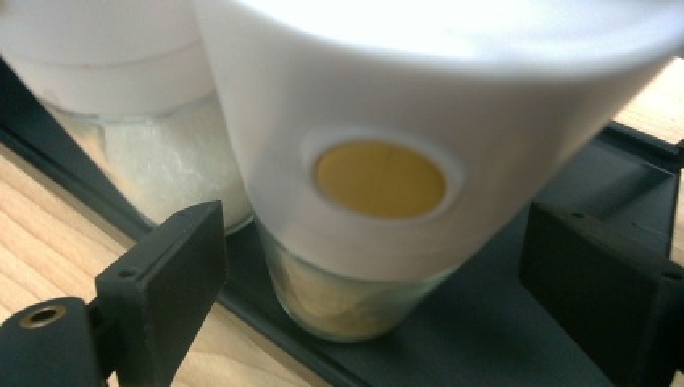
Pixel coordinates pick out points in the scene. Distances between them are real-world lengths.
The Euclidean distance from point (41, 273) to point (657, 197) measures 0.276 m.
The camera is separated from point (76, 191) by 0.142 m.
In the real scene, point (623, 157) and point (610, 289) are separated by 0.151 m, point to point.
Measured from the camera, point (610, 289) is 0.067 m away.
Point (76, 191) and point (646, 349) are 0.183 m apart.
